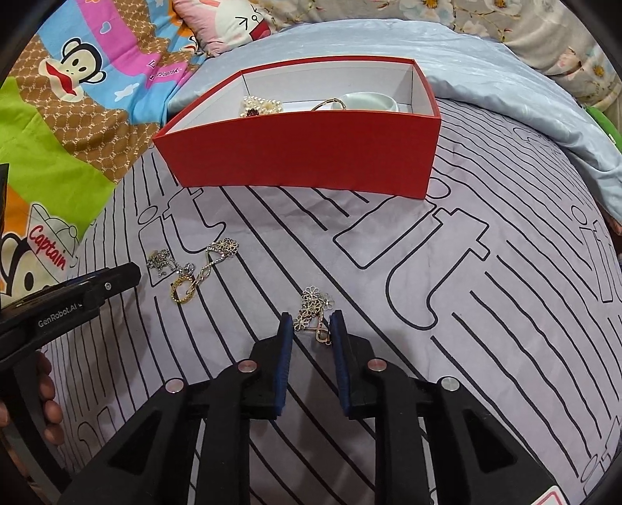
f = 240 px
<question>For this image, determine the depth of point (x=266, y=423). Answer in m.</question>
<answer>0.105 m</answer>
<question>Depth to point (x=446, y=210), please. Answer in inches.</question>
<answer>5.9 in</answer>
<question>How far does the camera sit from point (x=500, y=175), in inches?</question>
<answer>6.3 in</answer>
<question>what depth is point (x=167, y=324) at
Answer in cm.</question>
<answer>14.2 cm</answer>
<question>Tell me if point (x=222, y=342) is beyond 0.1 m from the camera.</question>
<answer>yes</answer>
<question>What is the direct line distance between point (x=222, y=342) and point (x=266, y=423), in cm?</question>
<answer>5.5 cm</answer>
